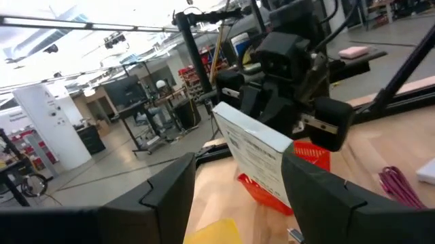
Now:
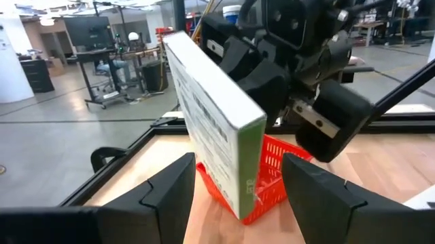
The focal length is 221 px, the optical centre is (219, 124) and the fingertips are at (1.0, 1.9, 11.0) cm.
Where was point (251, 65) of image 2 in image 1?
[263, 100]
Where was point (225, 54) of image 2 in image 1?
[242, 98]
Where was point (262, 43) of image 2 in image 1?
[266, 84]
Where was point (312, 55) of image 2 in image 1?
[302, 82]
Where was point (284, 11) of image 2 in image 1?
[274, 61]
